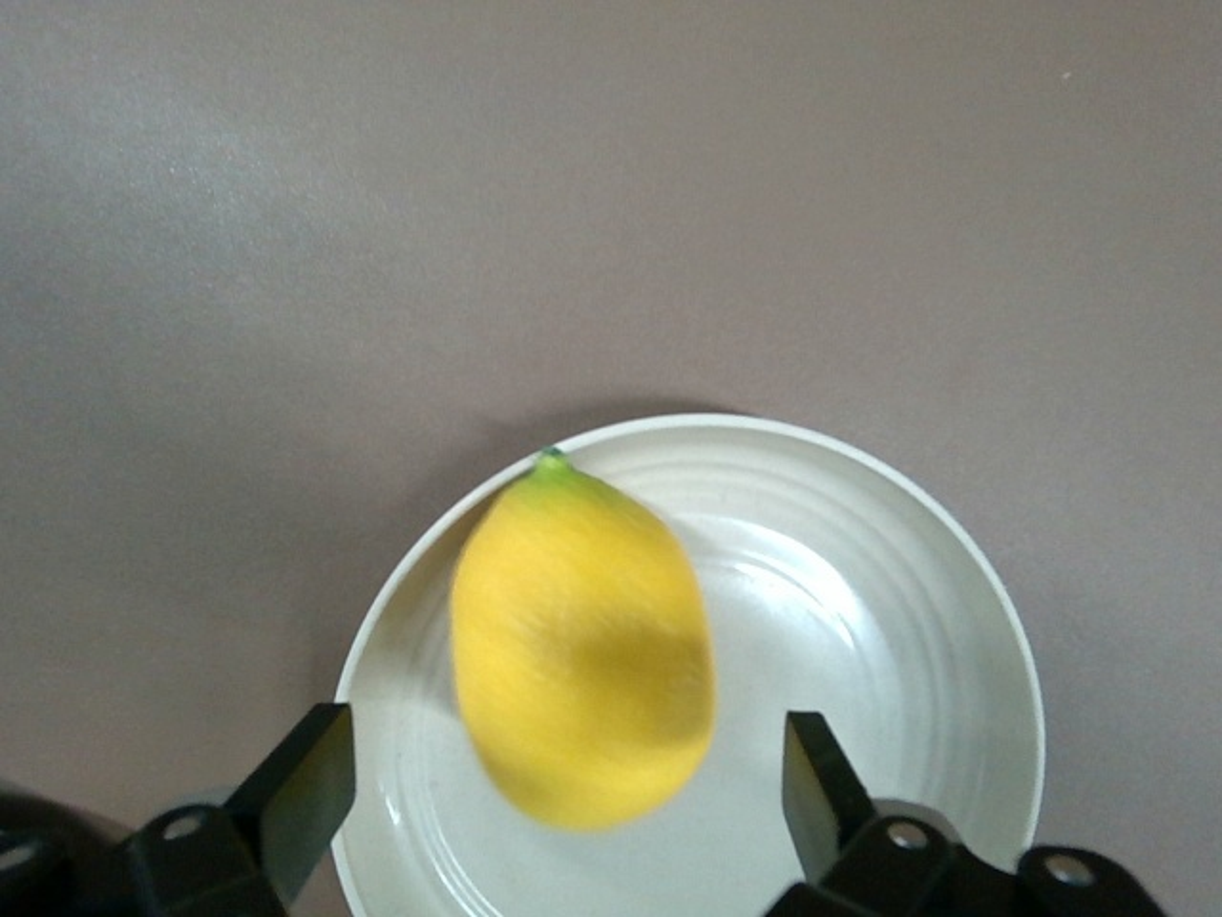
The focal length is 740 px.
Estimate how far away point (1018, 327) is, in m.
0.22
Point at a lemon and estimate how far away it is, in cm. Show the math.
Location: (583, 650)
Edge pixels: (558, 452), (602, 826)
Size in the image = √((602 − 558)² + (826 − 452)²) = 377 px
Real size ≈ 8.6 cm
Depth = focal length × real size ÷ size in the image = 740 × 8.6 ÷ 377 = 16.9 cm
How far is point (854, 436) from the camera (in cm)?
21.7
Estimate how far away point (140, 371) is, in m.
0.20
